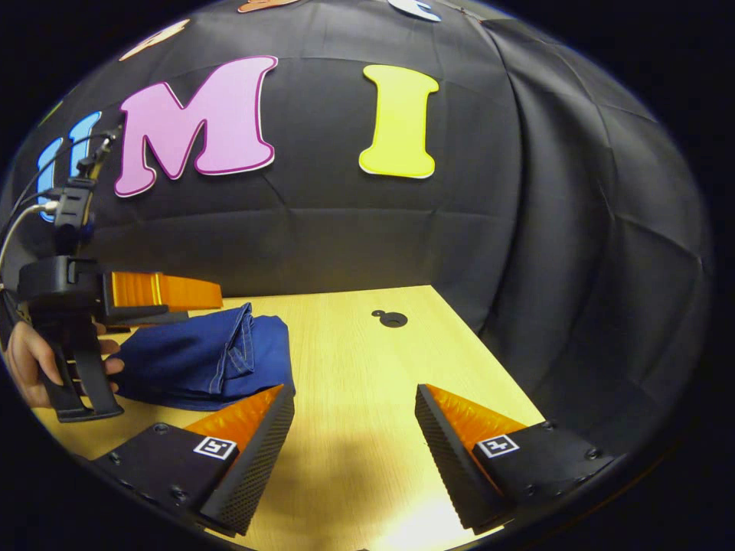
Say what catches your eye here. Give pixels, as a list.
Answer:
- wrinkled black cloth wall (583, 229)

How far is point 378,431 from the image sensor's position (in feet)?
0.762

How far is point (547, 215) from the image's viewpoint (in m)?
0.461

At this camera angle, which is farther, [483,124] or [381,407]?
[483,124]

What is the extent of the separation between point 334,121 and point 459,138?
0.867 feet

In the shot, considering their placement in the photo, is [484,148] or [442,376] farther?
[484,148]

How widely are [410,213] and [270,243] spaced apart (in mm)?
291

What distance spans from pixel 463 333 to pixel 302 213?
0.393m

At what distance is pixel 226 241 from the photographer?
0.428 metres

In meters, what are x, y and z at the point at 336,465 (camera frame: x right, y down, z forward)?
(-0.027, 0.228, 0.183)

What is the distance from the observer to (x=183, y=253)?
41.4 cm

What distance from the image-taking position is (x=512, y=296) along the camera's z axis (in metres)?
0.586

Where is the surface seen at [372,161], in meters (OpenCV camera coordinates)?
(0.013, -0.239, 0.408)

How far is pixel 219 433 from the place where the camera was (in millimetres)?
69

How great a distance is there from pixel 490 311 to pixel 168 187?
0.887 meters

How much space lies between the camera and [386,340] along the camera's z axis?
408 millimetres

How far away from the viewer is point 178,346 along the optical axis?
10.28 inches

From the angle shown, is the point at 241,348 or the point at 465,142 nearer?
the point at 241,348
